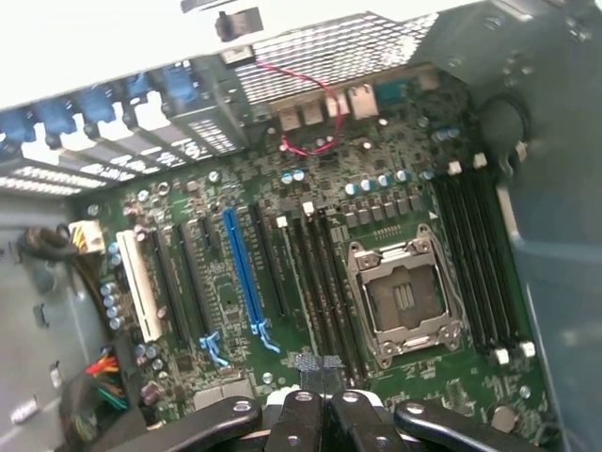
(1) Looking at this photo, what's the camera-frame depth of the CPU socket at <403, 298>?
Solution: 0.294m.
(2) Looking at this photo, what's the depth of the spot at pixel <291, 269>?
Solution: 0.295m.
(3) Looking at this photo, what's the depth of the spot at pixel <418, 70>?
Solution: 0.270m.
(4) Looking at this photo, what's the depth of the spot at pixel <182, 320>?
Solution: 0.290m.
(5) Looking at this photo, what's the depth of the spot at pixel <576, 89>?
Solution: 0.196m.
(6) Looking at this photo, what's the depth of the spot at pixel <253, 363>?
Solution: 0.297m.
